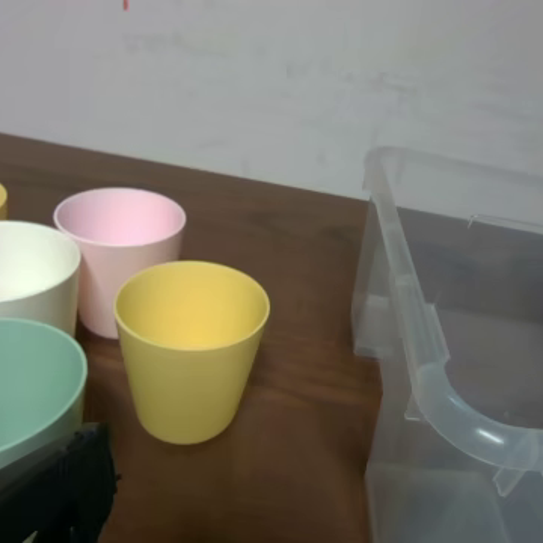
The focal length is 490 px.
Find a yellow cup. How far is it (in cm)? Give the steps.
Position in the image: (192, 308)
Edge pixels: (150, 431), (207, 262)
Size in pixels = √((207 − 150)² + (431 − 262)²) = 178 px
Physical size ≈ 9.9 cm
Depth = focal length × physical size / size in pixels = 490 × 9.9 / 178 = 27.3 cm
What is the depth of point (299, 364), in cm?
35.2
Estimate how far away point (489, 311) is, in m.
0.440
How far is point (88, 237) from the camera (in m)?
0.328
